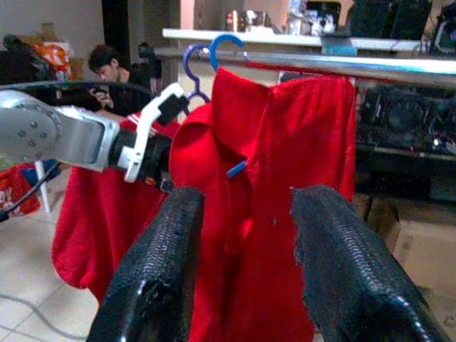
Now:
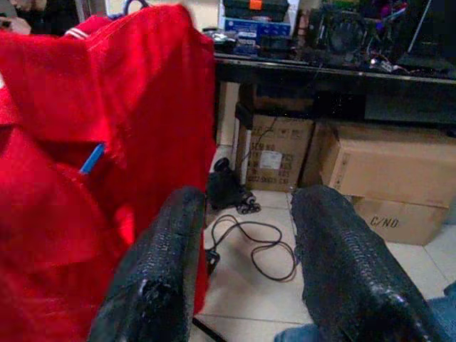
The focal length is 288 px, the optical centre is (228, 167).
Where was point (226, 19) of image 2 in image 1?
hidden
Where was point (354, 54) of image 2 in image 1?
[414, 134]
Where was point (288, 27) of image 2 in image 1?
hidden
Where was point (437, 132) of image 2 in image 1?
out of view
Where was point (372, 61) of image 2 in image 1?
[436, 142]
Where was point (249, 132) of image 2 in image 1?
hidden
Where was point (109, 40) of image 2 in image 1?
moved
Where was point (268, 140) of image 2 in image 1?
hidden
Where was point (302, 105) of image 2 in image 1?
[358, 179]
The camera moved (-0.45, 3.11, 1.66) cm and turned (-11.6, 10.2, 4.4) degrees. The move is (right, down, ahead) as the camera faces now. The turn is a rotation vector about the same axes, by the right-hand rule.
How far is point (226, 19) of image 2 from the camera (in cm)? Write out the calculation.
Same point in image 1: hidden, so can't triangulate
Estimated depth ≈ 107.4 cm
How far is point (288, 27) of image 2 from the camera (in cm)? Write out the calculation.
Same point in image 1: hidden, so can't triangulate
Estimated depth ≈ 105.6 cm
